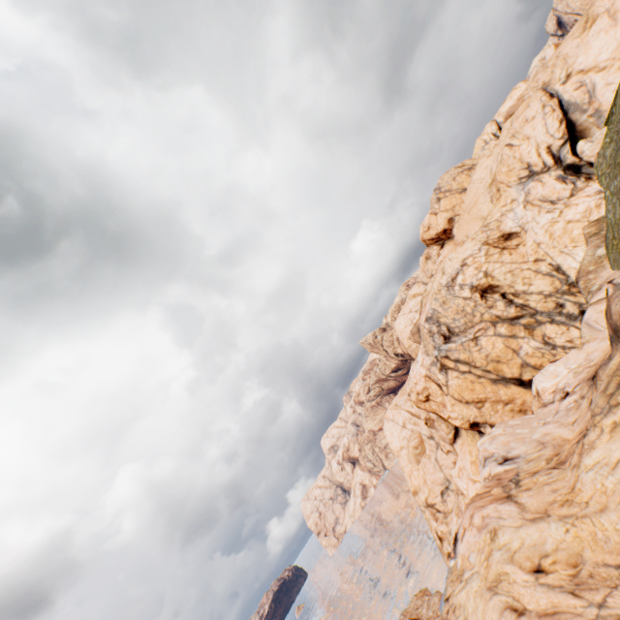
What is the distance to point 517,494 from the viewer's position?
13805mm

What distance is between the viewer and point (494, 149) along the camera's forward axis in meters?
39.1

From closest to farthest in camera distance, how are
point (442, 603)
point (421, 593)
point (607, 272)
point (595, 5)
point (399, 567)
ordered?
point (607, 272) < point (595, 5) < point (442, 603) < point (421, 593) < point (399, 567)

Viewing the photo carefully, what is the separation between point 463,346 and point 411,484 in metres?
38.3

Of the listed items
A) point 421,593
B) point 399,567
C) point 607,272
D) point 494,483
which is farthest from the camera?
point 399,567

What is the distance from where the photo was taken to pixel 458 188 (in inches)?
2010

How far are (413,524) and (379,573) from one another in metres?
14.7

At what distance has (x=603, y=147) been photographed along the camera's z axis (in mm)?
26344

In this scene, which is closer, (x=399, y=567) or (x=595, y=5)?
(x=595, y=5)

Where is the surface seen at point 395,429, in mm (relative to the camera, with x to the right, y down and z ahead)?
(16689, 23289, 60344)

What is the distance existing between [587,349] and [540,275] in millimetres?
11835

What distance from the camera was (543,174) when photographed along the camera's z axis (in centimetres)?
3045

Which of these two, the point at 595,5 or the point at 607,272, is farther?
the point at 595,5

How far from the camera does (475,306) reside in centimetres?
3080

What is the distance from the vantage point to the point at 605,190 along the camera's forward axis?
83.6ft

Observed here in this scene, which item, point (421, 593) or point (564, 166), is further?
point (421, 593)

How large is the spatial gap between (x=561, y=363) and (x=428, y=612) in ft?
150

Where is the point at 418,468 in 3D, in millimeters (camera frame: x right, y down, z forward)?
(19775, 28740, 56250)

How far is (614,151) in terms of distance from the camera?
2153 cm

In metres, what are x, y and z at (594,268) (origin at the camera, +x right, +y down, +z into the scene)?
(20.89, -3.03, 22.78)

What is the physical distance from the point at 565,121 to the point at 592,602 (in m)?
36.0

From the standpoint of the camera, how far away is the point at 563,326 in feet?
87.8

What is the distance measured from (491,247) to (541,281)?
5547 mm
